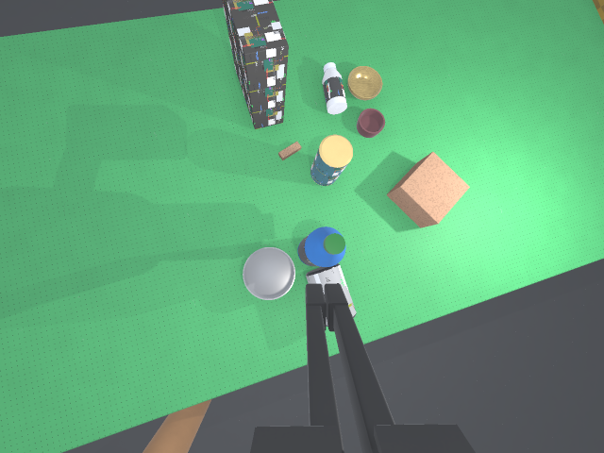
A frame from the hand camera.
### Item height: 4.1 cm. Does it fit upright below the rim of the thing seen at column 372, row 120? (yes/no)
no

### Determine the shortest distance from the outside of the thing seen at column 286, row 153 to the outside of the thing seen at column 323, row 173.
4.5 cm

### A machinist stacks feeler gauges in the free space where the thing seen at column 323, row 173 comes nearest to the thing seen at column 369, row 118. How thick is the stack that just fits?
10.2 cm

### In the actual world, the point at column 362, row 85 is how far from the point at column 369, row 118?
8.8 cm

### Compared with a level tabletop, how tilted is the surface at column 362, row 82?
1°

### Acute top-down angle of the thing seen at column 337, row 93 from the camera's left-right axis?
81°

